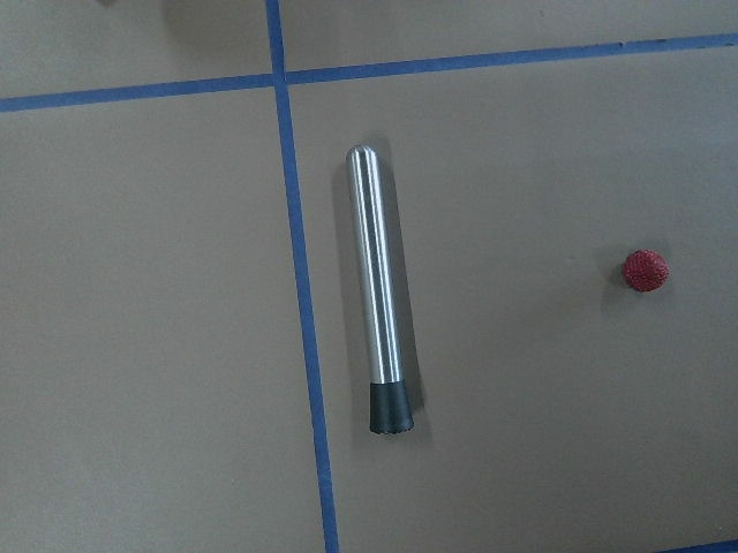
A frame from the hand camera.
Depth to the spot at [706, 175], please. Tell me briefly.

The depth is 420 millimeters.

Work out how far the spot at [276, 372] is from the camera's viewpoint. Tell me briefly.

400 millimeters or so.

In this picture, how far from the camera is the spot at [390, 81]? Tell me briefly.

408 millimeters.

does the camera sit more than 800 millimeters from the spot at [541, 168]

no

Estimate depth: the spot at [477, 239]. Tell me briefly.

Maybe 410 millimeters.

In this picture, how far from the camera is the spot at [683, 463]? Tell me briefly.

416 millimeters.

